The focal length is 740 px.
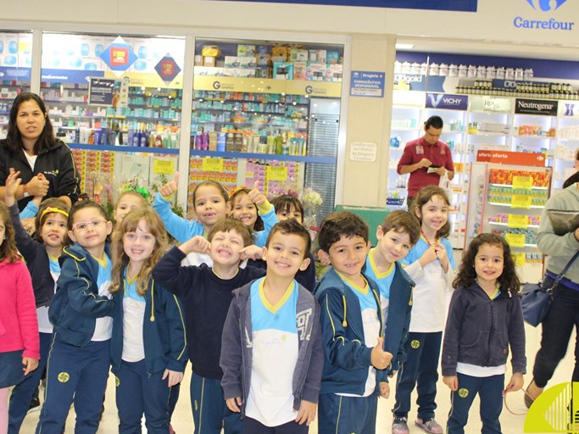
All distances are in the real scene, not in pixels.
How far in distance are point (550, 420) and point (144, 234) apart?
2.05 meters

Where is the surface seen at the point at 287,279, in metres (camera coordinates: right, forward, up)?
(-0.01, 2.65, -0.22)

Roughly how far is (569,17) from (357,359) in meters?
5.56

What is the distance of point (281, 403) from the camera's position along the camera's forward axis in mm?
2572

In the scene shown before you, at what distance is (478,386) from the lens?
337 centimetres

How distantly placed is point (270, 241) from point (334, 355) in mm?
461

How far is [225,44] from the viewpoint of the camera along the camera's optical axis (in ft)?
23.8

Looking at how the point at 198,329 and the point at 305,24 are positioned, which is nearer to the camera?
the point at 198,329

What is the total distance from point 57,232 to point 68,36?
4.37 m

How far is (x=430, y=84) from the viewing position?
12.4 meters

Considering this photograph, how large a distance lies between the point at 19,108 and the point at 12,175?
33.5 inches

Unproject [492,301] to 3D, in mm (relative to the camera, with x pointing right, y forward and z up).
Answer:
(916, 3395, -382)

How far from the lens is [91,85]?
733 cm

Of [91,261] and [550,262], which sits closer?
[91,261]

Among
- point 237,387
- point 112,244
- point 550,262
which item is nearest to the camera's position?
point 237,387

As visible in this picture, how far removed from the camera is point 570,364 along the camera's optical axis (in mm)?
5566

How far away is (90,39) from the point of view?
725 cm

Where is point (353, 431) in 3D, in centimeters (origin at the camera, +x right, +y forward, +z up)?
(23, 268, -78)

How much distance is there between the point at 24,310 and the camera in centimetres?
298

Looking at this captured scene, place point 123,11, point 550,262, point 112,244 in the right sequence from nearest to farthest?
point 112,244
point 550,262
point 123,11

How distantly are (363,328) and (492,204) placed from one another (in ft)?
22.1

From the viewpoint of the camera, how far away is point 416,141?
788 cm

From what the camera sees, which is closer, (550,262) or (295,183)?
(550,262)
